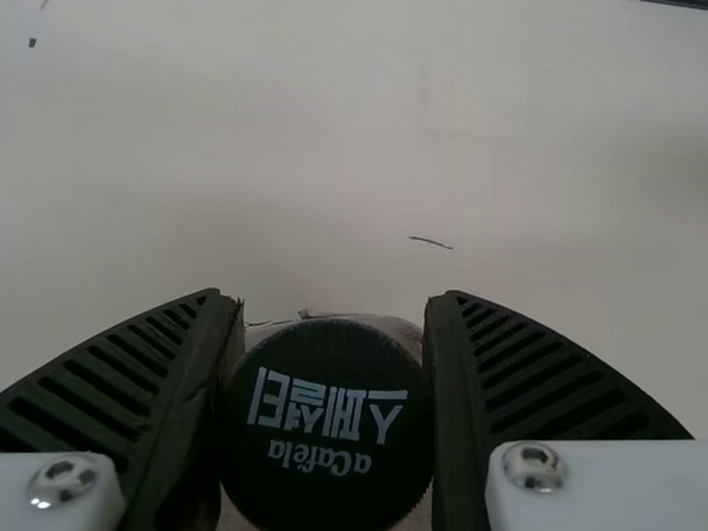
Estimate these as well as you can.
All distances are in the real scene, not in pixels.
Distance of point (215, 86) relative to point (502, 385)?
approx. 277 millimeters
Please determine how far apart point (505, 463) and point (166, 178) are.
approx. 263 millimeters
Give the depth of point (76, 264) relative to the camera.
approx. 274 millimeters
Distance of point (659, 128) relative to point (640, 250)?
approx. 84 millimeters
How far away does point (640, 250) sit from the point where this was shot?
approx. 291 millimeters
Depth estimate for point (502, 385), please.
approx. 89 millimeters
Which is at less depth: point (659, 128) or point (505, 463)?
point (505, 463)
Let me know the depth of point (215, 86).
approx. 314 millimeters
